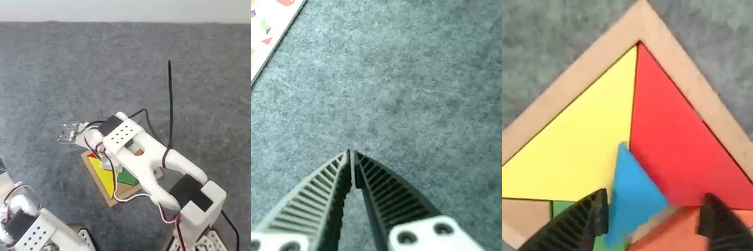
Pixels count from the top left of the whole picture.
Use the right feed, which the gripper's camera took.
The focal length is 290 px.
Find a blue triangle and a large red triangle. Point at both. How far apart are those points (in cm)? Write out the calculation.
Blue triangle: at (631, 193), depth ≈ 13.5 cm
Large red triangle: at (679, 142), depth ≈ 13.2 cm
Offset in the image plane ≈ 3.2 cm
Depth offset = 13.5 − 13.2 = 0.3 cm
Straight-line distance = √(offset in the image plane² + depth offset²) = √(3.2² + 0.3²) = 3.2 cm
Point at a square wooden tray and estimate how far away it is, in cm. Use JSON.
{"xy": [730, 136], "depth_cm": 13.2}
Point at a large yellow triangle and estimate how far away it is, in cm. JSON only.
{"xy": [571, 147], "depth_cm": 13.4}
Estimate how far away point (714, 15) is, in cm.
11.7
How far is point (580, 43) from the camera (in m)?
0.121
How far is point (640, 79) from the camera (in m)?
0.119
